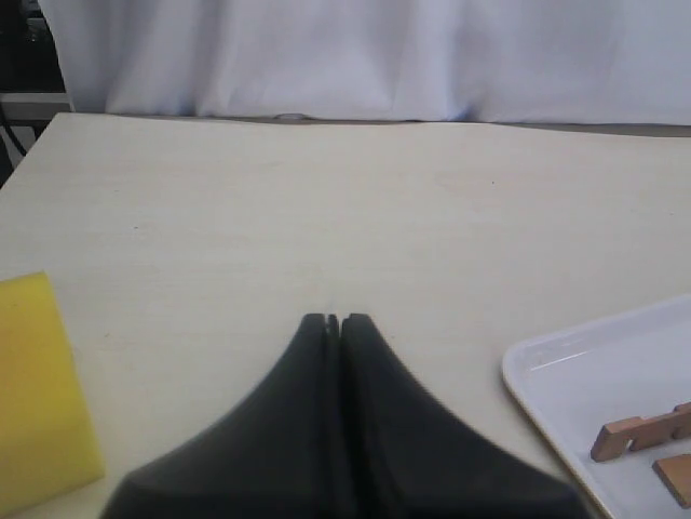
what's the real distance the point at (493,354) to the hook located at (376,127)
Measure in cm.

not visible

Point to the tray, then give the depth in cm.

(605,373), 35 cm

Depth to the point at (252,158), please. Measure in cm.

58

How far off is the yellow block from whoever took this picture (cm)?

25

